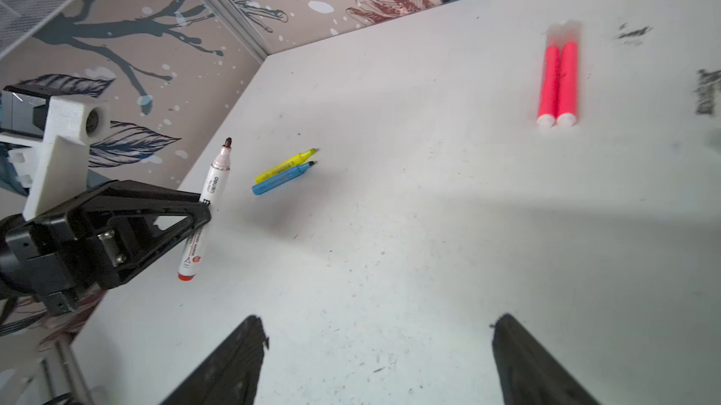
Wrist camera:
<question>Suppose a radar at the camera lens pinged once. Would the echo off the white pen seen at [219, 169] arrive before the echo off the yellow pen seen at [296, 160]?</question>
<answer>yes</answer>
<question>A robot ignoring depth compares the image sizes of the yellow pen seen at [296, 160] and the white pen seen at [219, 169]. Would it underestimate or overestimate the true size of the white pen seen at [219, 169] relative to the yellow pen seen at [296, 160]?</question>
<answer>overestimate</answer>
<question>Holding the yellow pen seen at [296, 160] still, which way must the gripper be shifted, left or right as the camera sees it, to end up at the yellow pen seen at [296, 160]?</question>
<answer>left</answer>
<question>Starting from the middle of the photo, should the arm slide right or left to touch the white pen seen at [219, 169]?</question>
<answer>left</answer>
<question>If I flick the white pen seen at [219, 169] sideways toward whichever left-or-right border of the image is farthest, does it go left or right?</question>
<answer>right</answer>
